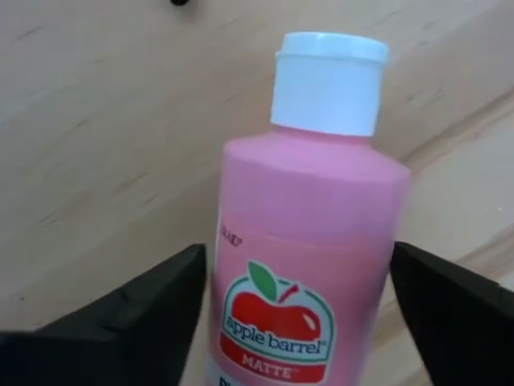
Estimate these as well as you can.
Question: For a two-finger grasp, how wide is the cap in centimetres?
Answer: 2.5 cm

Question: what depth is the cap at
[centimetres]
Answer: 7.8 cm

